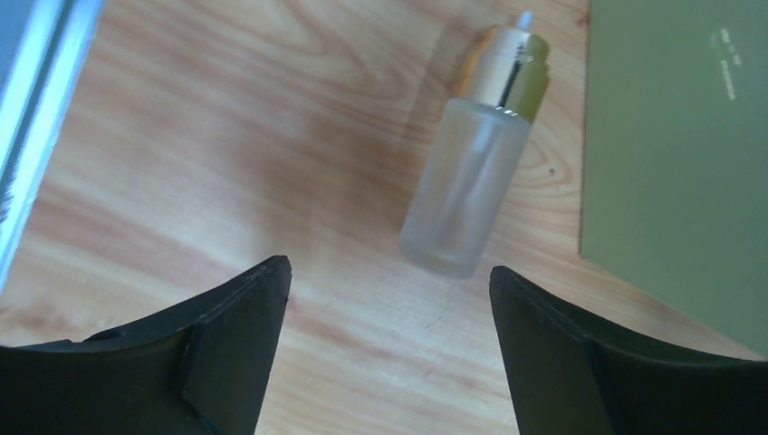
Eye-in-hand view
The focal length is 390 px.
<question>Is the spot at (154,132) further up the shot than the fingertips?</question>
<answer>Yes</answer>
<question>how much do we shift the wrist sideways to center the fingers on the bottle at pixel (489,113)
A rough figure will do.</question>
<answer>Right by 4 centimetres</answer>
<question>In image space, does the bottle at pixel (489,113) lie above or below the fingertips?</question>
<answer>Above</answer>
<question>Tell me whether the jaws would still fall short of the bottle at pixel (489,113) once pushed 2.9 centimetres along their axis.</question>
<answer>Yes</answer>
